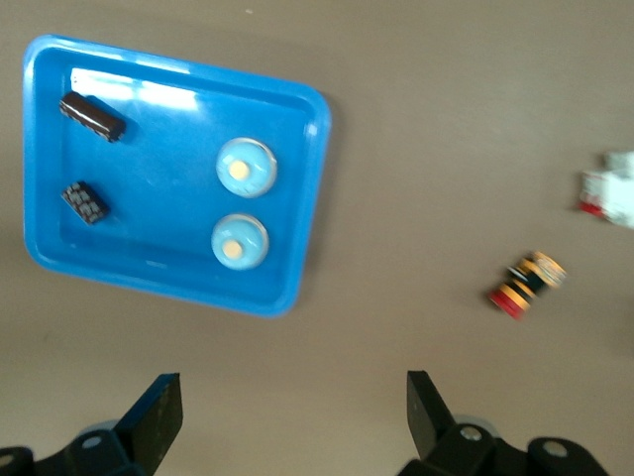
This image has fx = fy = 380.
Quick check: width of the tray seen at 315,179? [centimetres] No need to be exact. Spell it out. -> Thirty-four centimetres.
